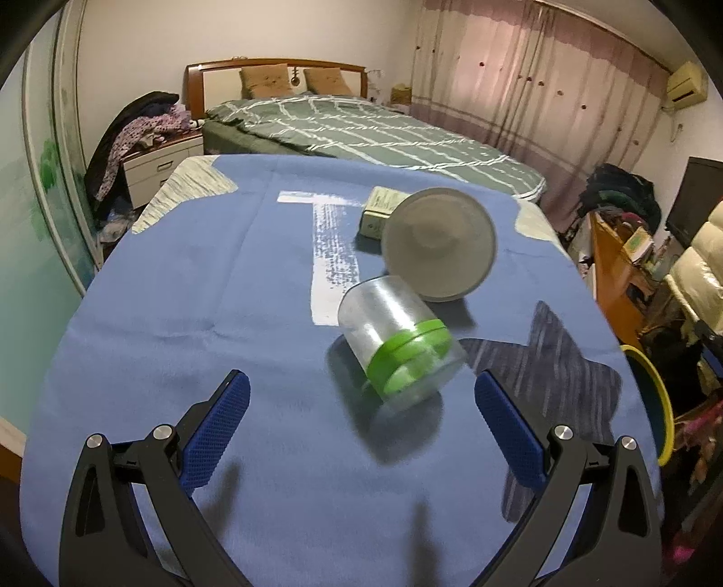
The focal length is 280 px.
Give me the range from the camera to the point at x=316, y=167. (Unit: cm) 36.8
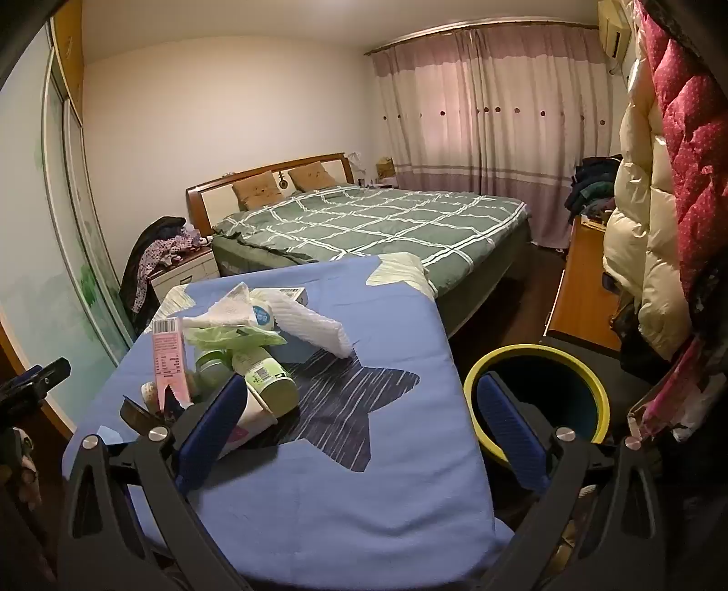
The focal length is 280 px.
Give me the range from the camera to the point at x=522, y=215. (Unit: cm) 173.4
